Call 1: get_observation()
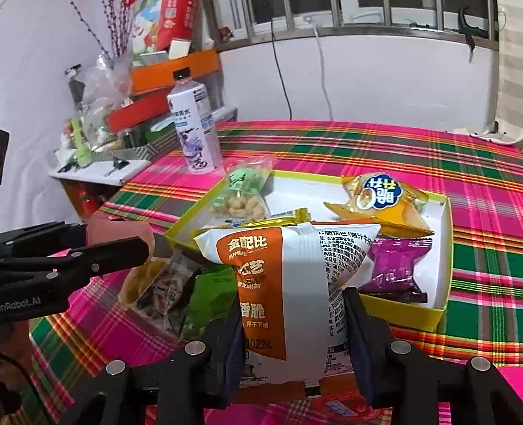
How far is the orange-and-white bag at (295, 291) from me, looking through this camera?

4 inches.

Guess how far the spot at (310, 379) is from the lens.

4 inches.

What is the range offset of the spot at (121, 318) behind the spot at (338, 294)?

6 inches.

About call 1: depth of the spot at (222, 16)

31 inches.

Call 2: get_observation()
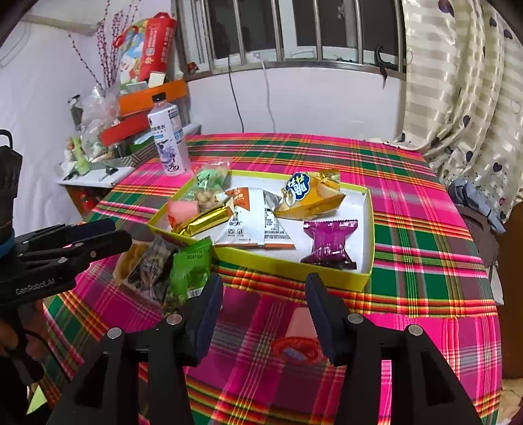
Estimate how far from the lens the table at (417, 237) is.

9 inches.

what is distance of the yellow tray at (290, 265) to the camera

8 inches.

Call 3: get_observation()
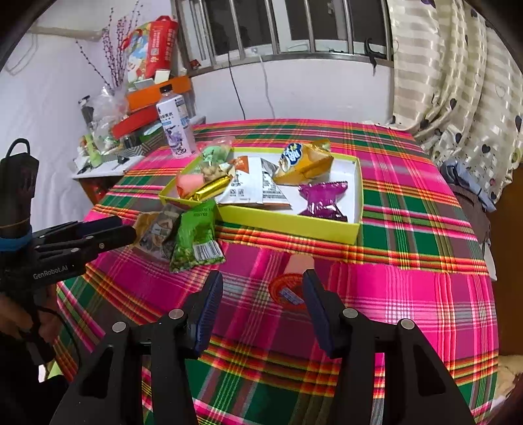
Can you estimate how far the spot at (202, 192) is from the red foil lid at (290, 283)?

8 inches.

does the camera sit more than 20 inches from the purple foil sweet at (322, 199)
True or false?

False.

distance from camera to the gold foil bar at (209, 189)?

11 inches.

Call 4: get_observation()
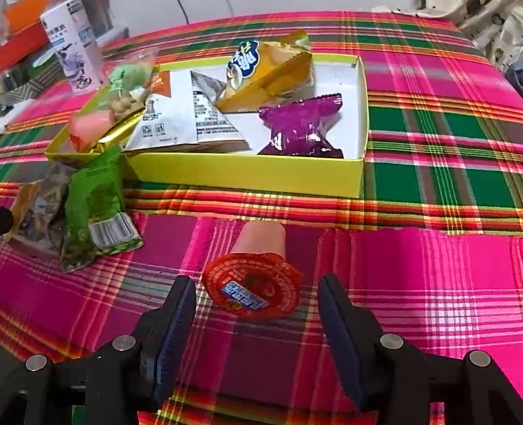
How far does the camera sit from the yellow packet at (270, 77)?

8 inches.

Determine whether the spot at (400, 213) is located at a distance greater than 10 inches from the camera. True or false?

False.

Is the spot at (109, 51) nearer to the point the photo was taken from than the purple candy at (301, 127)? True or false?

False.

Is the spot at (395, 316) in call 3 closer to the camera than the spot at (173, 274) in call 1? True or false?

True.

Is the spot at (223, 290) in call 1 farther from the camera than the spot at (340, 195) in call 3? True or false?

False.

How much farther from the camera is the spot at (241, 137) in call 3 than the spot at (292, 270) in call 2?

11 inches.

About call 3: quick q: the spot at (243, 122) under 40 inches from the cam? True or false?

True.

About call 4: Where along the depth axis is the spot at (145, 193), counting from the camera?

9 inches.

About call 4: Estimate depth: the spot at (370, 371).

3 inches.

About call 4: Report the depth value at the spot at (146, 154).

8 inches.

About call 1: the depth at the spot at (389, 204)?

9 inches.

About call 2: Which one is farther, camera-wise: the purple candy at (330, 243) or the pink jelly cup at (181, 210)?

The pink jelly cup.

